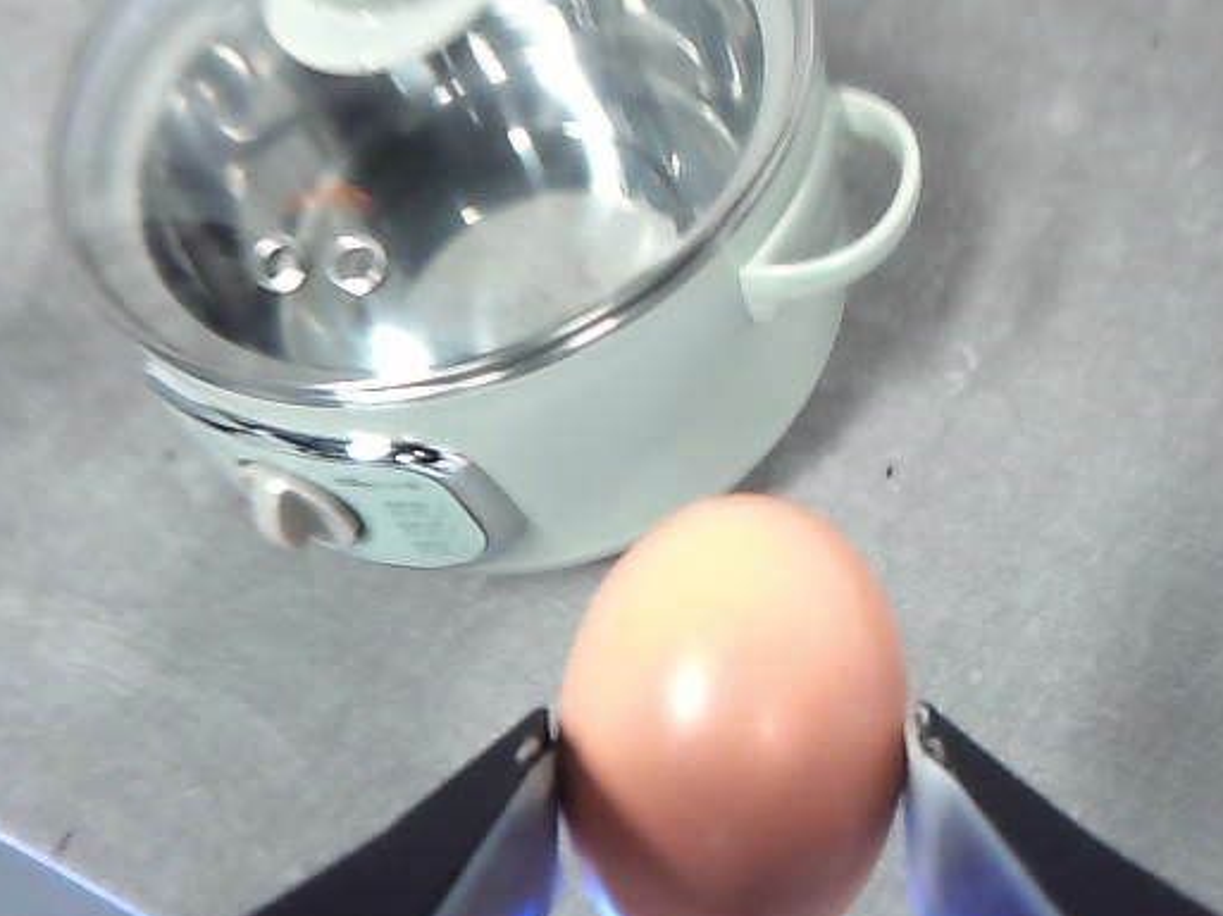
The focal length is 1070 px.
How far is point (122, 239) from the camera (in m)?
0.342
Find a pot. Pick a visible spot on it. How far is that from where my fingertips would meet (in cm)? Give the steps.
Where the fingertips would meet: at (733, 736), depth: about 13.4 cm
Pot: at (525, 413), depth: about 29.7 cm
Ahead = object depth - fingertip depth = 29.7 - 13.4 = 16.3 cm
Right of the fingertips: about -5.7 cm
Down from the fingertips: about -5.8 cm
Straight-line distance = sqrt(ahead^2 + right^2 + down^2) = sqrt(16.3^2 + (-5.7)^2 + (-5.8)^2) = 18.2 cm
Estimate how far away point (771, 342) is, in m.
0.337
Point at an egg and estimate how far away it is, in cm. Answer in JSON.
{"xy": [730, 726], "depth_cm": 10.9}
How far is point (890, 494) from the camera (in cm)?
40.2
